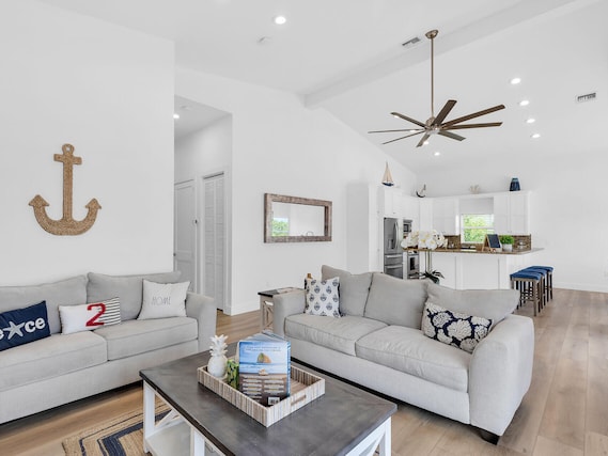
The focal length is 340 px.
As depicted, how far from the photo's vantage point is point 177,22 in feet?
11.4

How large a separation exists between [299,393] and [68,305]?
2.18m

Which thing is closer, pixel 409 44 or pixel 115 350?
pixel 115 350

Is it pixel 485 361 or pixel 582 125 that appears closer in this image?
pixel 485 361

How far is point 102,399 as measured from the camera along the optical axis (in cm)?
249

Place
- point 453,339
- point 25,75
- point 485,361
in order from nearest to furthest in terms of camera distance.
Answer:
point 485,361 < point 453,339 < point 25,75

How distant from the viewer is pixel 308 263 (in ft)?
19.5

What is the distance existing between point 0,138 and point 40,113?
1.23 feet

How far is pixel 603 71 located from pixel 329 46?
3.47 metres

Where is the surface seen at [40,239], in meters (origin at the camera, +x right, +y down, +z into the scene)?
(-2.29, 0.10, 2.94)

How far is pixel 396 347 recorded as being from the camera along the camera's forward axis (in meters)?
2.35

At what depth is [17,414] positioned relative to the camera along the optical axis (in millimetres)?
2102

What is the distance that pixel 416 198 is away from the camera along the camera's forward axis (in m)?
8.17

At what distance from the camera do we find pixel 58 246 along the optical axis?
303 centimetres

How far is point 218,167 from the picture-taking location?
5.17 metres

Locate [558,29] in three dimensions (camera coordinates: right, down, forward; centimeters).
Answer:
(276, -216, 375)

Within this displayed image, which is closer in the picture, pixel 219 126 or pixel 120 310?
pixel 120 310

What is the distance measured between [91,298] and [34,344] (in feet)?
2.06

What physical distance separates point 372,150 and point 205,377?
6.48 m

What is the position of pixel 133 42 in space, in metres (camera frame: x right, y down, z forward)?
(-1.77, -1.92, 3.51)

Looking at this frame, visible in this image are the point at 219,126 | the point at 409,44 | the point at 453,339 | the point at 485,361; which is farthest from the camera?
the point at 219,126

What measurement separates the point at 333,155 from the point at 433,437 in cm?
516

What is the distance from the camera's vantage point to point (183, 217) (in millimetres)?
6103
